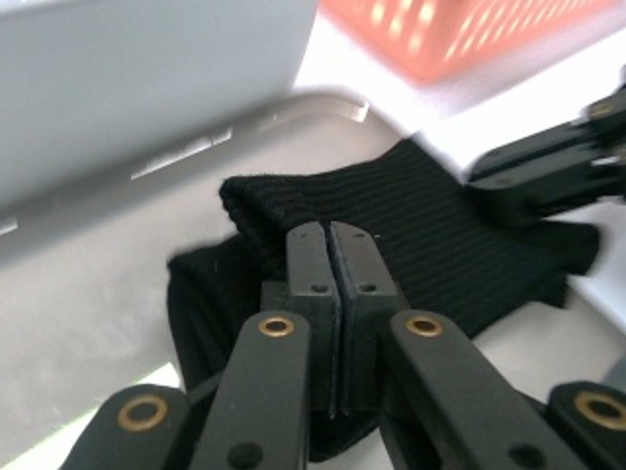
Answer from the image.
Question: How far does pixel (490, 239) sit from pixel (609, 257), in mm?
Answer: ~78 millimeters

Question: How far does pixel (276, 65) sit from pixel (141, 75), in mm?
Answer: ~67 millimeters

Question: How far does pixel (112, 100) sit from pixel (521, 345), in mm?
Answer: ~173 millimeters

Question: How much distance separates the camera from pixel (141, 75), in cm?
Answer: I'd estimate 14.4 centimeters.

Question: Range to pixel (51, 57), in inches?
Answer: Somewhere near 4.6 inches.

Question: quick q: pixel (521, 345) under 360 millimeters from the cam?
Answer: Yes

